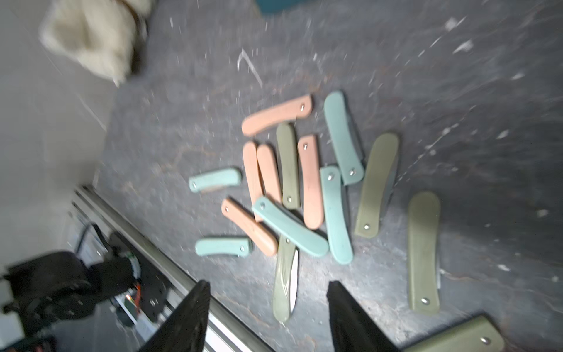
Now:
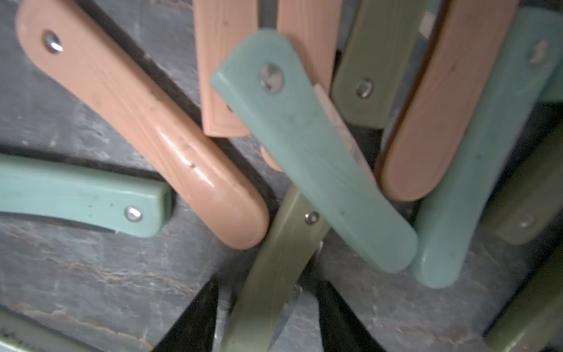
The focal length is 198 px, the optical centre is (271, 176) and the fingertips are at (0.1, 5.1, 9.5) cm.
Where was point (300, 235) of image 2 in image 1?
[286, 248]
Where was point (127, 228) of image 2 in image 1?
[240, 253]
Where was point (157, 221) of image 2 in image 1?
[248, 249]
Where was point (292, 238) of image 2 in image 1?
[284, 249]
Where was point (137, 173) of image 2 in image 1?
[243, 237]
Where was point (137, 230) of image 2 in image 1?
[243, 253]
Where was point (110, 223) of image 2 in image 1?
[236, 252]
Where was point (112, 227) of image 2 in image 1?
[236, 254]
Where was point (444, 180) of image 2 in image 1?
[324, 218]
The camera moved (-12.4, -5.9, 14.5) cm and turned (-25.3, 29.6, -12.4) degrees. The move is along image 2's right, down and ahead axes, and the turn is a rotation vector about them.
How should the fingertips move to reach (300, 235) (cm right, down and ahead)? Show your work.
Match in image 1: (286, 248)
Lens distortion: small
Corrected for the turn = (286, 248) rotated by (25.3, -29.6, 12.4) degrees = (171, 149)
Shift in x = 171 − 300 = -129 px
Pixels from centre = 171 − 271 = -100 px
Depth = (focal length × move right − pixels from centre × move ahead) / shift = (198 × (-12.4) − (-100) × 14.5) / (-129) = (-2455.2 − (-1450)) / (-129) = -1005.2 / (-129) = 7.8 cm
Right of the camera = (x − centre x) × depth / focal length = (300 − 271) × 7.8 / 198 = 1.1 cm
Down from the camera = (y − centre y) × depth / focal length = (235 − 176) × 7.8 / 198 = 2.3 cm
From the fingertips = (right, down, depth) − fingertips = (1.1, 2.3, 7.8) − (0.1, 5.1, 9.5) = (1.0, -2.8, -1.7) cm
If I closed now, would that point be between the fingertips? no
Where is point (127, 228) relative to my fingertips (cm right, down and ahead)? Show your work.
Match in image 1: (240, 253)
Lens distortion: small, but non-square pixels can throw off triangulation
Estimated depth ≈ 7.7 cm
Right of the camera = (x − centre x) × depth / focal length = (127 − 271) × 7.7 / 198 = -5.6 cm
Down from the camera = (y − centre y) × depth / focal length = (228 − 176) × 7.7 / 198 = 2.0 cm
From the fingertips = (right, down, depth) − fingertips = (-5.6, 2.0, 7.7) − (0.1, 5.1, 9.5) = (-5.7, -3.1, -1.8) cm
If I closed now, would that point be between the fingertips? no
